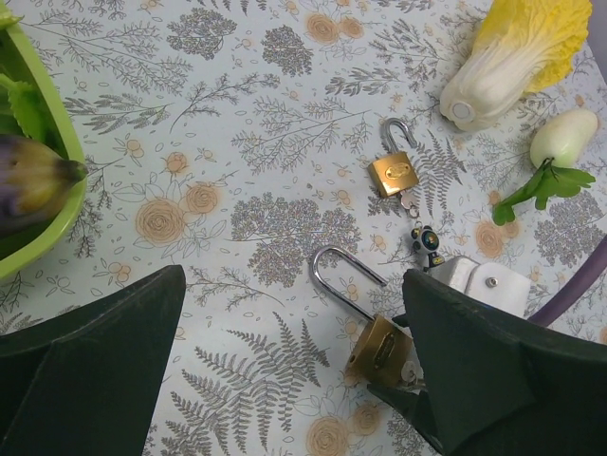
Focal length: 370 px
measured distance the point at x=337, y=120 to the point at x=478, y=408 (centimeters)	35
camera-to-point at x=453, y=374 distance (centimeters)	10
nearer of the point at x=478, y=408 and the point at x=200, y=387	point at x=478, y=408
